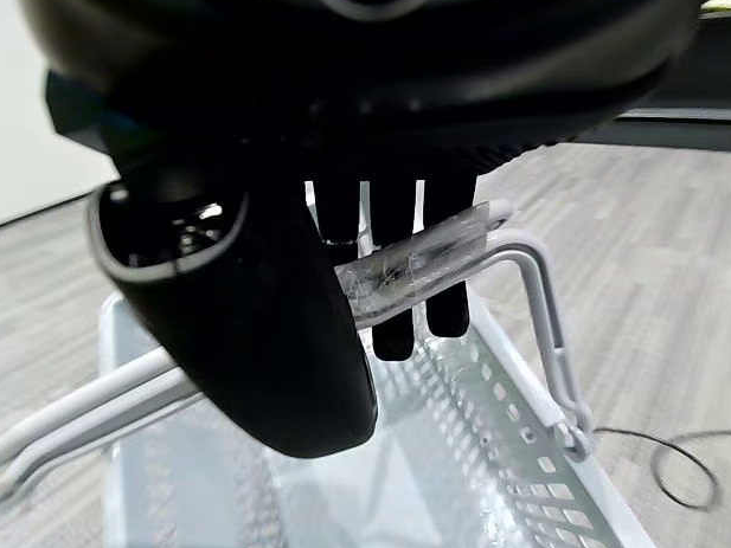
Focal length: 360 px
[request] Tell me if the point at 200,457 is nearer to the camera than 0.42m.
[reply] Yep.
[request] What depth does the camera see the point at 205,466 at?
[reply] 0.247m.
[request] How far is the point at 475,403 from the point at 205,466?
[reply] 0.203m.
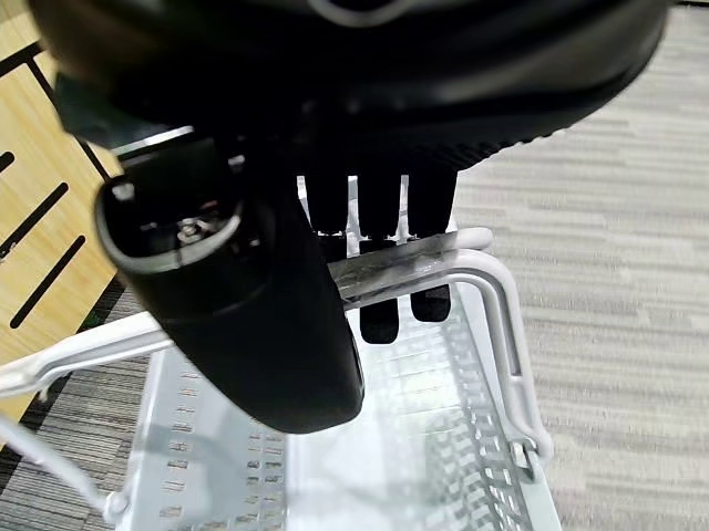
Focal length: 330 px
[request] Tell me if the point at 392,474 is nearer to the camera than 0.5m.
[reply] Yep.
[request] What depth does the camera see the point at 39,497 at?
[reply] 0.537m.
[request] How far is the point at 561,511 from the point at 39,497?
[reply] 0.822m.
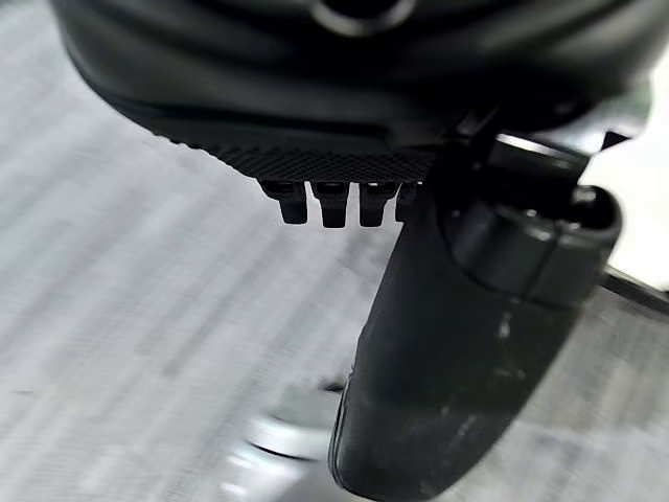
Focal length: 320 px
[request] Tell me if the point at 294,260 is nearer to the camera than 0.4m.
[reply] Nope.
[request] What depth does the camera see the point at 39,411 at?
[reply] 0.558m.
[request] How far is the point at 294,260 from the point at 39,411?
[reply] 0.529m.
